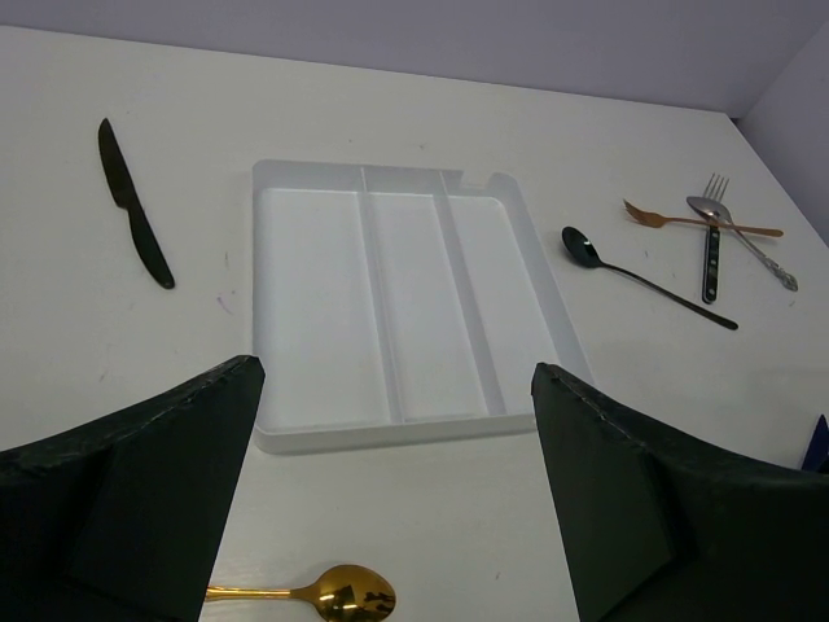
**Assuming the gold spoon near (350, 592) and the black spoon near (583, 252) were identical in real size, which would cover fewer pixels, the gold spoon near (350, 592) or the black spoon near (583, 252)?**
The black spoon

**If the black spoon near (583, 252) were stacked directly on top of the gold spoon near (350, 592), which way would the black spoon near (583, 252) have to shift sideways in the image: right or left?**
Left

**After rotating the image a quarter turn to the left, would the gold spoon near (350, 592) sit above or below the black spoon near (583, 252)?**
Below

